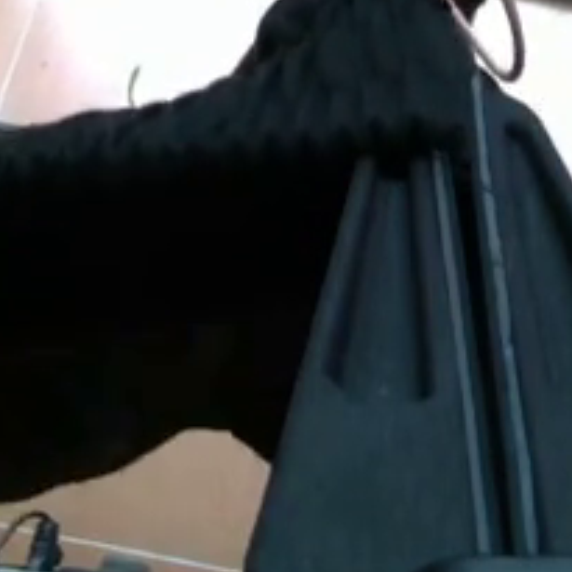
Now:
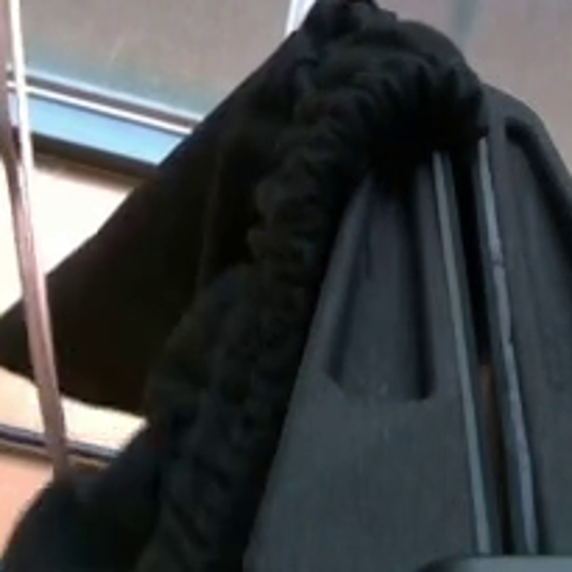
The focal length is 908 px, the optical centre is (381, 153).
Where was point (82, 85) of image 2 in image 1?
out of view
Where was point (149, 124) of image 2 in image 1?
out of view
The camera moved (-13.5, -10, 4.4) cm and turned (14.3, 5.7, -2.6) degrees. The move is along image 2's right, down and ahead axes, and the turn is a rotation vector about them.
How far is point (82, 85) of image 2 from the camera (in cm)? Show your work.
Same point in image 1: out of view, so can't triangulate
Depth by eye ≈ 143.4 cm
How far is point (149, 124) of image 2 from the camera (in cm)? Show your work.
Same point in image 1: out of view, so can't triangulate
Depth by eye ≈ 145.3 cm
